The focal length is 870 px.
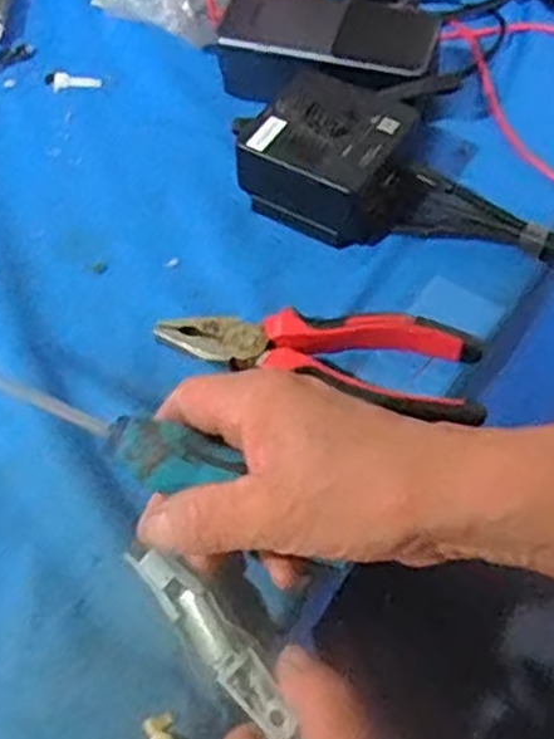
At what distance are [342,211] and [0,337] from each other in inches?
7.30

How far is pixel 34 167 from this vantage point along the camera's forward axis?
1.700 ft

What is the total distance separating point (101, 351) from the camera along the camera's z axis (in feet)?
1.43

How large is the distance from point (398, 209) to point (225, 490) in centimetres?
19.7

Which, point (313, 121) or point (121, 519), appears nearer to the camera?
point (121, 519)

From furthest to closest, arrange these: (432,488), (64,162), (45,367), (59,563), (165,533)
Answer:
1. (64,162)
2. (45,367)
3. (59,563)
4. (165,533)
5. (432,488)

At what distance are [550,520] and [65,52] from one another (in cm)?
44.8

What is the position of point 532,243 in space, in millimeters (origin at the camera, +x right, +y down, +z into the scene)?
(134, -66, 452)

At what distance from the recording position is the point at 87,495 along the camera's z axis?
39.3cm

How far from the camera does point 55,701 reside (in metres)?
0.36

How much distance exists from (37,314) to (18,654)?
168mm

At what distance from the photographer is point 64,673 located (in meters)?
0.36

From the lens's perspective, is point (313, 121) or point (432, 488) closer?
point (432, 488)

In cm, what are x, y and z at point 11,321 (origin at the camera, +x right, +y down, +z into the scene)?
(-13.5, -2.5, 44.8)

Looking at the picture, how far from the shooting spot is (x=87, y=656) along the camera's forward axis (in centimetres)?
36.7

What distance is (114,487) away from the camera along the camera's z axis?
391 millimetres

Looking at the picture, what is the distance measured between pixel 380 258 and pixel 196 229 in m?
0.10

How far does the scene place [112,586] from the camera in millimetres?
377

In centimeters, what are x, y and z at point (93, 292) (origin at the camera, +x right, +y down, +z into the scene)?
(-9.7, -4.1, 46.4)

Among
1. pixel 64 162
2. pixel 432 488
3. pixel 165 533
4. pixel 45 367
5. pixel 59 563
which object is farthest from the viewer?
pixel 64 162

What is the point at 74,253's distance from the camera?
48.1 cm

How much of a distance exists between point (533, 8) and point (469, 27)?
0.04 metres

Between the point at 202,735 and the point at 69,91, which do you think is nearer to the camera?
the point at 202,735
